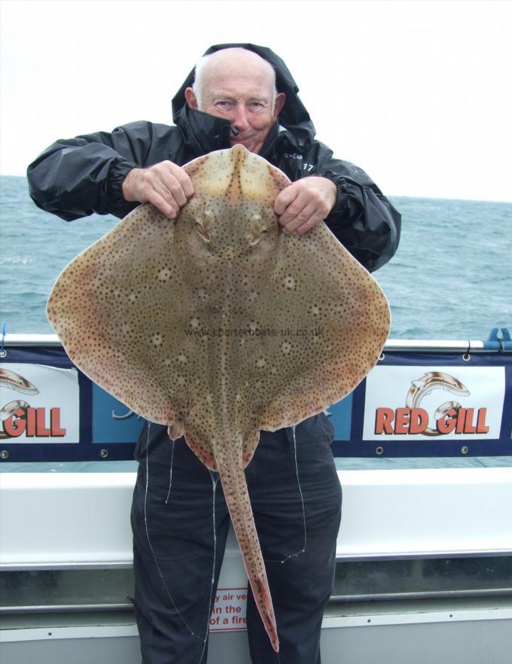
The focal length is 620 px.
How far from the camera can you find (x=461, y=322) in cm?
1234

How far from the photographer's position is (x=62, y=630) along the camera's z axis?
2711 millimetres

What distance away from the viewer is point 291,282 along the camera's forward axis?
1955 mm

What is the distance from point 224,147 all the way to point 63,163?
58cm

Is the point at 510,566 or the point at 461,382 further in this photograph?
the point at 461,382

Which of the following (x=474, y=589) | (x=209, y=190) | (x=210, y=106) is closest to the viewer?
(x=209, y=190)

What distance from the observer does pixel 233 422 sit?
1.96 meters

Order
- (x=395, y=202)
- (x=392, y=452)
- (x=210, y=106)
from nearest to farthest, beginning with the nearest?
(x=210, y=106) → (x=392, y=452) → (x=395, y=202)

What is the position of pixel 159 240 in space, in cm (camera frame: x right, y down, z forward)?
(-30, -29, 192)

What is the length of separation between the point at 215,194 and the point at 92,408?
194cm

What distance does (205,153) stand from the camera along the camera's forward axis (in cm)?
233

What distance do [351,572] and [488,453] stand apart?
144 cm

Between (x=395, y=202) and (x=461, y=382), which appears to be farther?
(x=395, y=202)

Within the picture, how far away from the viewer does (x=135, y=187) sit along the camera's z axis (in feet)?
6.28

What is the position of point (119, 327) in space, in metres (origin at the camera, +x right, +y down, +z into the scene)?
(-0.44, -0.01, 1.96)

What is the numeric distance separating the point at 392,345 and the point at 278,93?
174cm

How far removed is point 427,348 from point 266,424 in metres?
1.99

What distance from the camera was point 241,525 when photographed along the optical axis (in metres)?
1.85

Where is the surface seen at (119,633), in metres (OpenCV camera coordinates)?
(-0.61, 1.35, 2.75)

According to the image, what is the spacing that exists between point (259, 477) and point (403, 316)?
10.6 m

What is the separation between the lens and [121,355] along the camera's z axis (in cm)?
198

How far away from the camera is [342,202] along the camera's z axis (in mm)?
2086

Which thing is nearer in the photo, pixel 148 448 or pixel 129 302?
pixel 129 302
